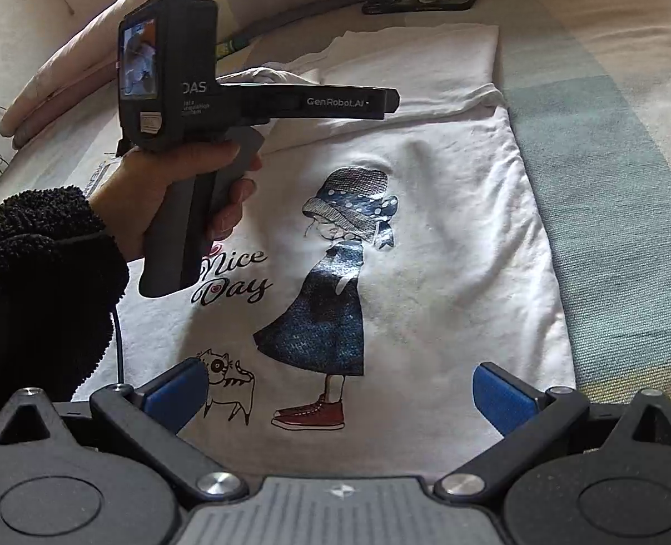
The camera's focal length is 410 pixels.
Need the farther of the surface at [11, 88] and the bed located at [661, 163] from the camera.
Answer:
the surface at [11, 88]
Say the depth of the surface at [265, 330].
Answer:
9.7 inches
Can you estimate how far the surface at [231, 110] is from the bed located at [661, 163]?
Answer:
10.3 inches
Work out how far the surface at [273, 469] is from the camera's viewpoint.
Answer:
7.5 inches
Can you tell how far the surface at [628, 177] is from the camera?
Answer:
7.8 inches
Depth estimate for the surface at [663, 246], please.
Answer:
6.6 inches
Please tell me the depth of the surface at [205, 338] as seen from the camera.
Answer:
10.2 inches
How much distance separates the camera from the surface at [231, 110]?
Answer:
8.4 inches
